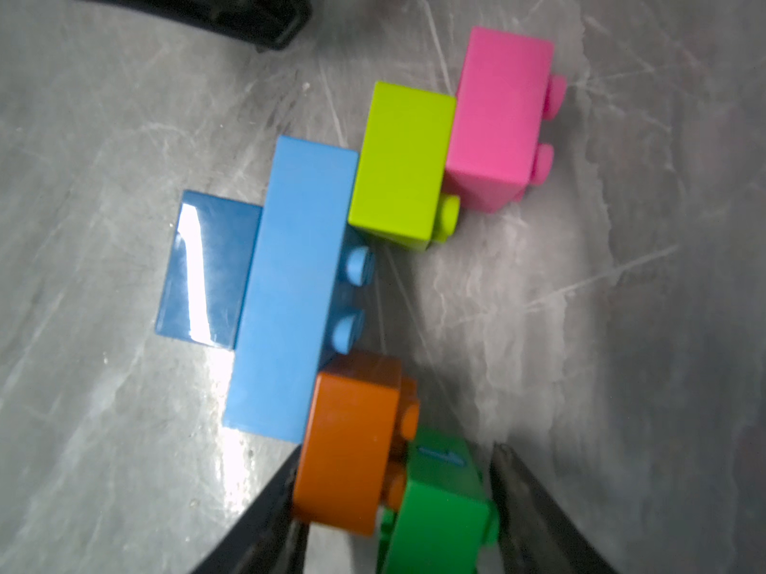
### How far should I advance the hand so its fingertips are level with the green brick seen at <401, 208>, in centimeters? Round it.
1

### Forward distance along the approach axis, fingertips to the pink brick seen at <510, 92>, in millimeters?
20

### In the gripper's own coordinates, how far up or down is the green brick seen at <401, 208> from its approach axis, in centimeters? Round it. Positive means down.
-7

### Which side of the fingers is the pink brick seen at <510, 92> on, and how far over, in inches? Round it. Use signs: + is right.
1

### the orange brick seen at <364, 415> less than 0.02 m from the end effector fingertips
no

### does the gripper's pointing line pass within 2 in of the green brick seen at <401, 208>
no

